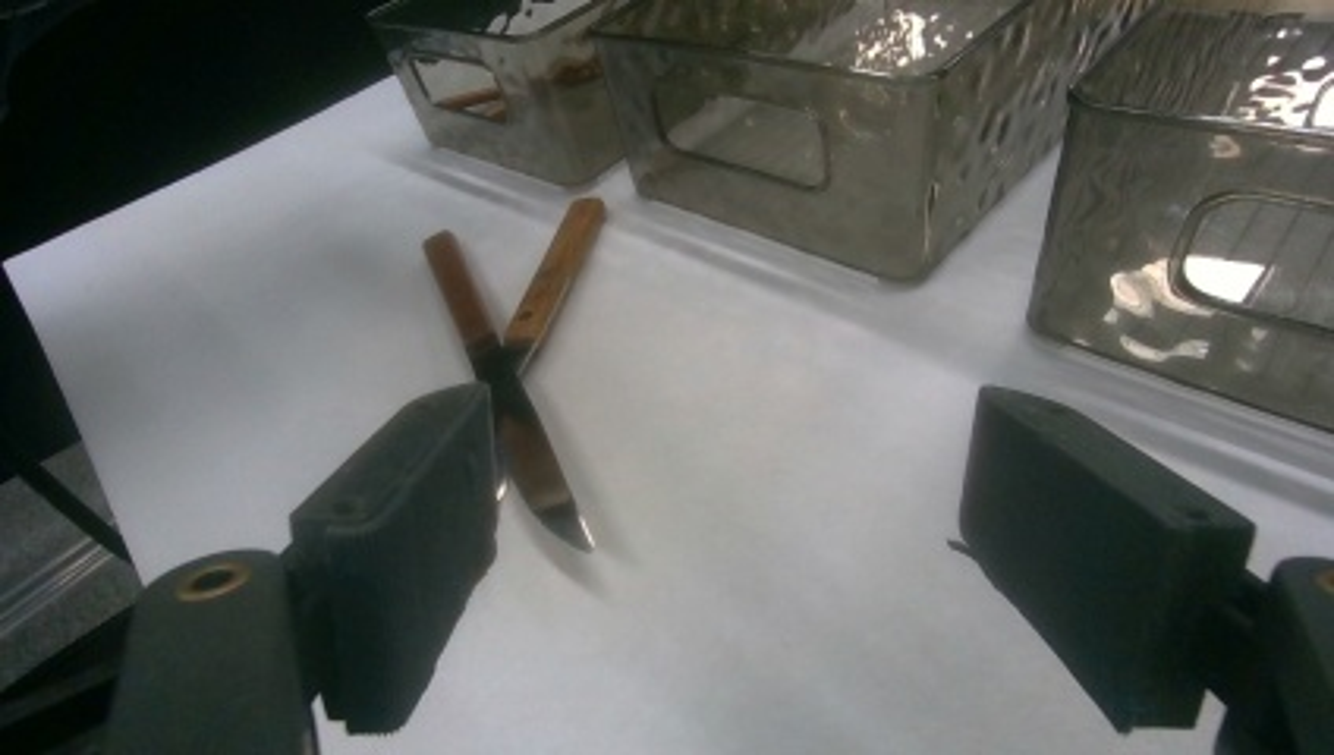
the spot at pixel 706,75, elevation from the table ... 6.7cm
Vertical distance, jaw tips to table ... 8.2cm
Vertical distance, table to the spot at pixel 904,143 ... 5.6cm
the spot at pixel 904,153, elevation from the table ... 5.3cm
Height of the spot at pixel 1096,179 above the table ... 6.0cm
